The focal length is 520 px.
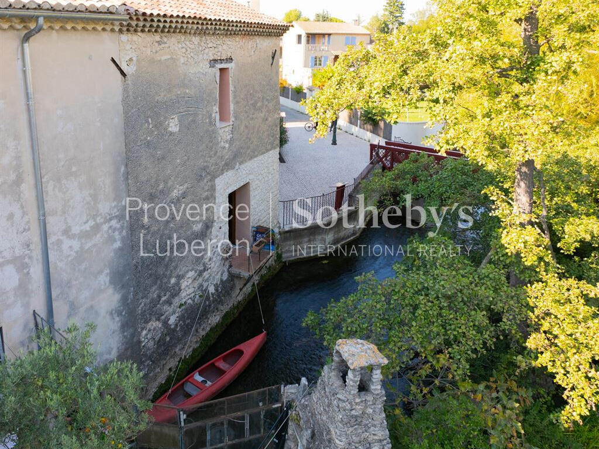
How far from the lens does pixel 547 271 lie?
1138cm

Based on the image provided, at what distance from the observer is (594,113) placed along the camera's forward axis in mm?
16656

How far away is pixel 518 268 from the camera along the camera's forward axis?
37.4ft

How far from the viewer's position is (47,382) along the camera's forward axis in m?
6.58

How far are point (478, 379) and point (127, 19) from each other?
1094 cm

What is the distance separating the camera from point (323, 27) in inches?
2259

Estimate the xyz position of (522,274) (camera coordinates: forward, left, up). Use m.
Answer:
(11.30, -4.83, -1.08)

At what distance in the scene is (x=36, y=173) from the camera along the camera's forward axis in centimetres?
848

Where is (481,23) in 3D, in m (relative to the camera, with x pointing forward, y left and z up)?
(10.56, -3.67, 4.06)

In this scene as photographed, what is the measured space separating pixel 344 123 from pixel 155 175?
96.4ft

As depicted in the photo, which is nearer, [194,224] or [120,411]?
[120,411]

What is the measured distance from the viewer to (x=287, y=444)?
33.0 ft

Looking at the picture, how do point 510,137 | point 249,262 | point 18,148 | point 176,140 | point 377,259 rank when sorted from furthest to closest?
point 377,259 > point 249,262 > point 176,140 > point 510,137 > point 18,148

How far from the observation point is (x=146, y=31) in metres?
10.5

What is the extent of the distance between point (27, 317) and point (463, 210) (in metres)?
10.8

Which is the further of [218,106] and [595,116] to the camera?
[595,116]

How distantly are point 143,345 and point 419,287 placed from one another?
648 cm

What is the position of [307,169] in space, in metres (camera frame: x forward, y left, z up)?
(27.97, -0.45, 2.96)

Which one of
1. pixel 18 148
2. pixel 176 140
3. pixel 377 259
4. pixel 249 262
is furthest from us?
pixel 377 259

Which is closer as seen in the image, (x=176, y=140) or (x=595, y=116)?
(x=176, y=140)

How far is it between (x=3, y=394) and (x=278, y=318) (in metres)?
10.9

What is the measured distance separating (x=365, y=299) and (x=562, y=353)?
4.20 metres

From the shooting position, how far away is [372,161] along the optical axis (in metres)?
26.2
